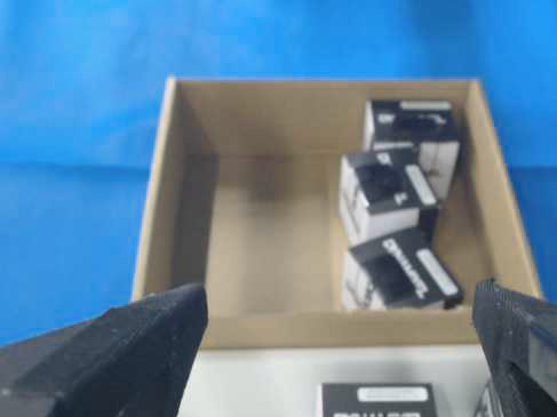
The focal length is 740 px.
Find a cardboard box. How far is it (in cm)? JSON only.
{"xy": [241, 218], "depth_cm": 52.3}
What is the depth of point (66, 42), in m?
0.649
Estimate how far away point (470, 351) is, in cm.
41.3
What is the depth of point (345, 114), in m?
0.539
